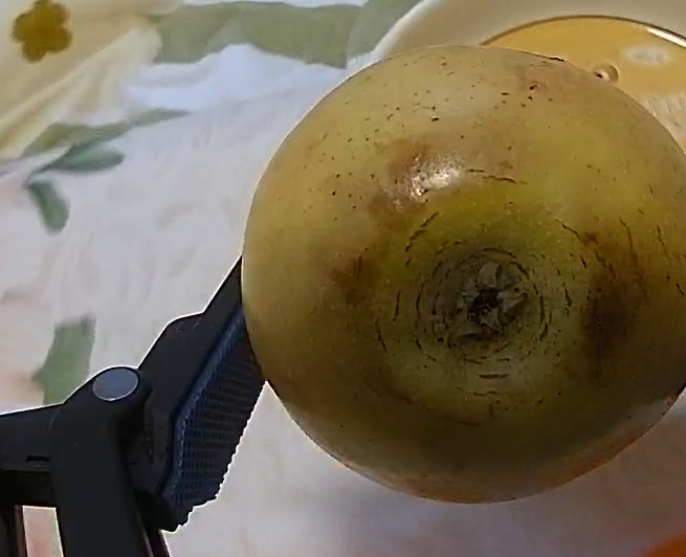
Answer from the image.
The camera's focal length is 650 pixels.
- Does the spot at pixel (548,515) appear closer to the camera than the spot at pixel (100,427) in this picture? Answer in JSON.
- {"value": false}
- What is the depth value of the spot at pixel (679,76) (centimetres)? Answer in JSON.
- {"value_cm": 24.3}
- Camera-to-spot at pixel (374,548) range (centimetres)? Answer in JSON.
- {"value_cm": 22.3}
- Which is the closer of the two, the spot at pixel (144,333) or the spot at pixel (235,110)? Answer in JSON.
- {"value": "spot at pixel (144,333)"}
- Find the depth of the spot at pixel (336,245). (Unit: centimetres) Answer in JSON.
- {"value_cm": 7.9}
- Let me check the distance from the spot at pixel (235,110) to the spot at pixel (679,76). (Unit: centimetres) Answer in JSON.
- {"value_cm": 21.2}
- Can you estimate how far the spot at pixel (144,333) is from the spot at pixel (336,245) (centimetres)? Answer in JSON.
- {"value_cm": 21.2}
